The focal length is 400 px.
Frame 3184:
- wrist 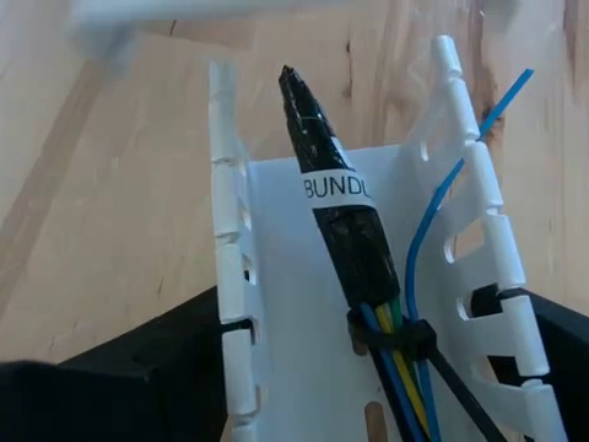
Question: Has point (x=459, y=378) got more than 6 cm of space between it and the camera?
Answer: Yes.

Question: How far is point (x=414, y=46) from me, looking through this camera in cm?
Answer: Point (x=414, y=46) has a depth from the camera of 13.6 cm.

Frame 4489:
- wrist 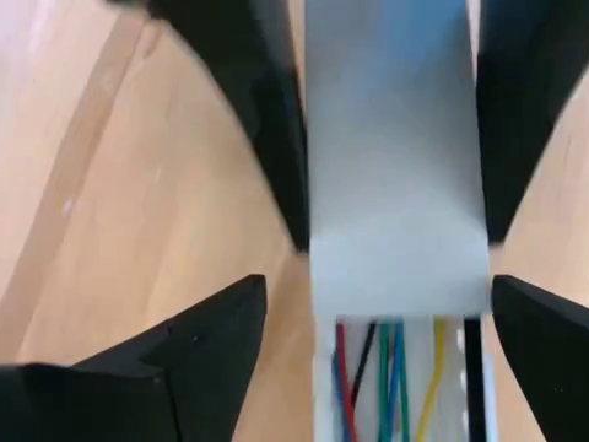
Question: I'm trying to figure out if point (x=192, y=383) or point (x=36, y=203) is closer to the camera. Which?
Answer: Of point (x=192, y=383) and point (x=36, y=203), the camera is closer to point (x=192, y=383).

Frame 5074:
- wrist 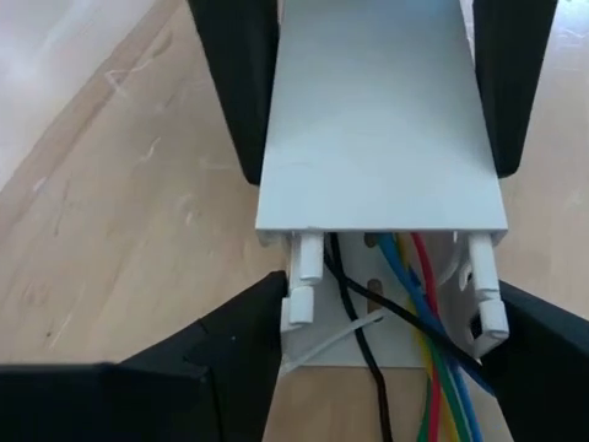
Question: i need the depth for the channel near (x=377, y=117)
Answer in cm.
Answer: The distance from the camera to the channel near (x=377, y=117) comes out to 8.9 cm.

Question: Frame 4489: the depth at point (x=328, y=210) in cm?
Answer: The depth of point (x=328, y=210) is 11.7 cm.

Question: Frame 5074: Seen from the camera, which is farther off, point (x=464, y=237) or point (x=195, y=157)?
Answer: Looking at point (x=464, y=237) and point (x=195, y=157), the one further back is point (x=195, y=157).

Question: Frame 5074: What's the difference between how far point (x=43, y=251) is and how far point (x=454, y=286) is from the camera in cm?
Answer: Measured from the camera, point (x=43, y=251) sits behind point (x=454, y=286) by 3.8 cm.

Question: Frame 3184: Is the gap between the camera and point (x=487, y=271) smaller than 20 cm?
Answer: Yes.

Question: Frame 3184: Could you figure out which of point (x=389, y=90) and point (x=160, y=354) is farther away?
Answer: Comparing point (x=160, y=354) and point (x=389, y=90), the more distant object is point (x=389, y=90).

